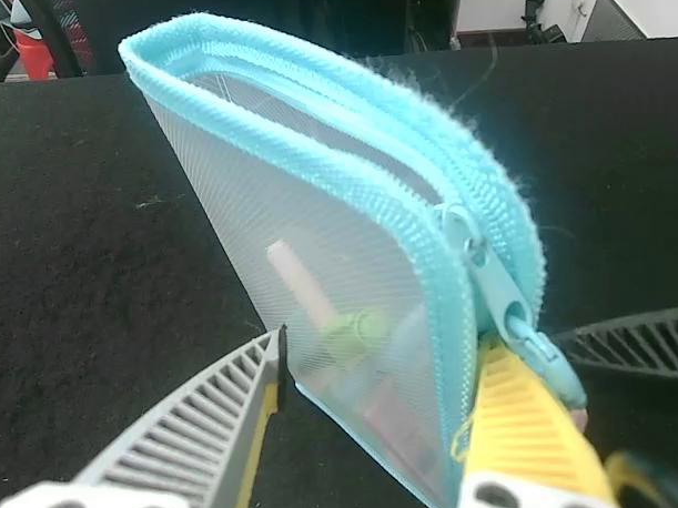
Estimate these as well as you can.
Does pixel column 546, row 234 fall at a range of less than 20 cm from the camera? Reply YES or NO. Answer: NO
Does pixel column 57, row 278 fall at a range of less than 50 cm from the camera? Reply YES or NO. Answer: YES
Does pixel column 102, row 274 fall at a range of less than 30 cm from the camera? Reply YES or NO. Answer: NO
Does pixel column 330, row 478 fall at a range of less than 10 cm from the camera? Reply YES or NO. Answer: NO
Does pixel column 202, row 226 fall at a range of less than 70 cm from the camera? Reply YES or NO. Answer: YES
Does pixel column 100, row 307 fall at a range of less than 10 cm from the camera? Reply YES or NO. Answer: NO
